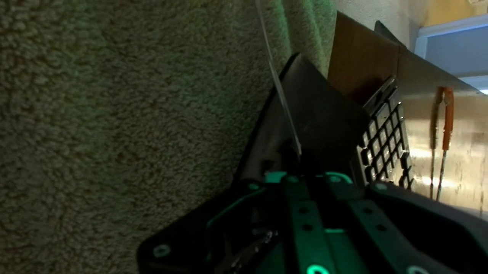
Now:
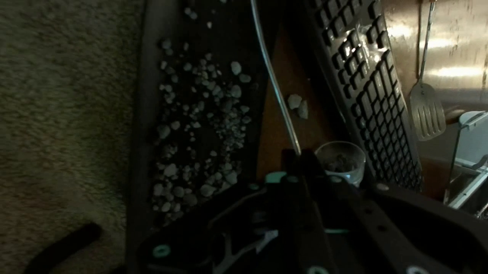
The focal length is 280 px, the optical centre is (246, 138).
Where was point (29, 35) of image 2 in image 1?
[124, 202]
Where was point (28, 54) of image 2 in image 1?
[117, 221]
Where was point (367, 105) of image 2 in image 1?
hidden
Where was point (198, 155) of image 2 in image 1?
out of view
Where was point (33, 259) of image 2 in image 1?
out of view
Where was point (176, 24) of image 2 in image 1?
hidden
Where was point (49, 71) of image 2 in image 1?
[131, 238]
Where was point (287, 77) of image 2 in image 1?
hidden
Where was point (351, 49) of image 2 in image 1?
hidden
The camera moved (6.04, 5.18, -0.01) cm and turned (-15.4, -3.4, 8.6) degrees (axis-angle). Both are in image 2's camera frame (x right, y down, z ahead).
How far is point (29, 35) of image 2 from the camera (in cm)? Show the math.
Same point in image 1: (124, 202)
Lens distortion: small
Corrected for the turn = (124, 202) rotated by (15.4, 3.4, -8.6) degrees = (152, 141)
Disparity in x = 152 - 29 = 123 px
Pixels from centre = 152 - 246 = -94 px
Depth = (focal length * move right - pixels from centre * move ahead) / disparity = (280 * 6.04 - (-94) * (-0.01)) / 123 = (1691.2 - 0.94) / 123 = 1690.26 / 123 = 13.7 cm
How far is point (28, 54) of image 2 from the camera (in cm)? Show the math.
Same point in image 1: (117, 221)
Lens distortion: small
Corrected for the turn = (117, 221) rotated by (15.4, 3.4, -8.6) degrees = (150, 158)
Disparity in x = 150 - 28 = 122 px
Pixels from centre = 150 - 246 = -96 px
Depth = (focal length * move right - pixels from centre * move ahead) / disparity = (280 * 6.04 - (-96) * (-0.01)) / 122 = (1691.2 - 0.96) / 122 = 1690.24 / 122 = 13.9 cm
